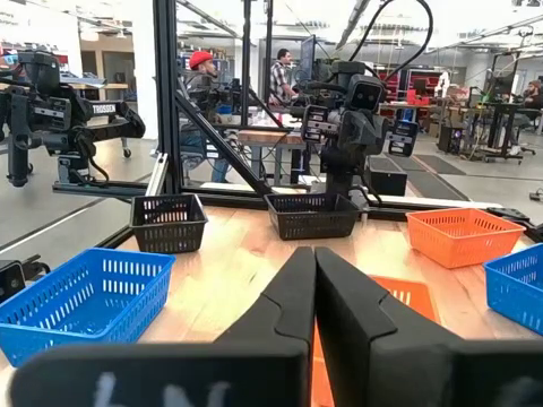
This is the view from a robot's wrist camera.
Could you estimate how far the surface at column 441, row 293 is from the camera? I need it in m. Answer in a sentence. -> The camera sees the surface at column 441, row 293 at a depth of 0.476 m.
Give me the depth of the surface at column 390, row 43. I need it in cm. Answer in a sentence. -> From where the picture was taken, the surface at column 390, row 43 is about 454.9 cm away.
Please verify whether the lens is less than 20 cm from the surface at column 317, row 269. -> Yes
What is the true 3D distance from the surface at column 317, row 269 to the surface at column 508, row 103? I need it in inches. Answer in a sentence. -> distance from the surface at column 317, row 269 to the surface at column 508, row 103 is roughly 235.9 in
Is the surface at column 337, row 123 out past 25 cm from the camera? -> Yes
